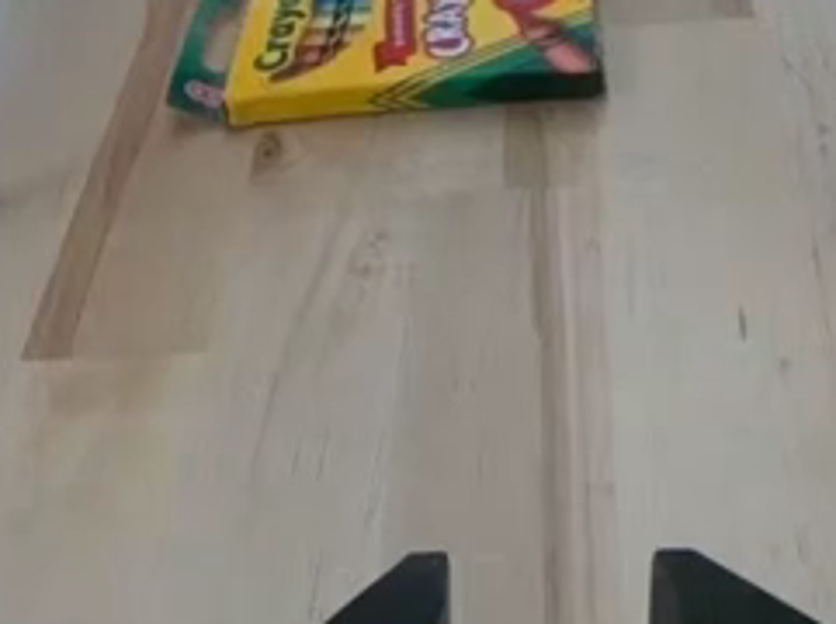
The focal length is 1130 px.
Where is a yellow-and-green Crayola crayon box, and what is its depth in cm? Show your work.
Pixel: (404, 22)
Endpoints: (184, 43), (595, 10)
Size in pixels = √((595 − 184)² + (43 − 10)²) = 412 px
Physical size ≈ 11.4 cm
Distance = focal length × physical size ÷ size in pixels = 1130 × 11.4 ÷ 412 = 31.3 cm
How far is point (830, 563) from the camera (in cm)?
19.8
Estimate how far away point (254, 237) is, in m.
0.270
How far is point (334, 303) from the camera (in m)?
0.252
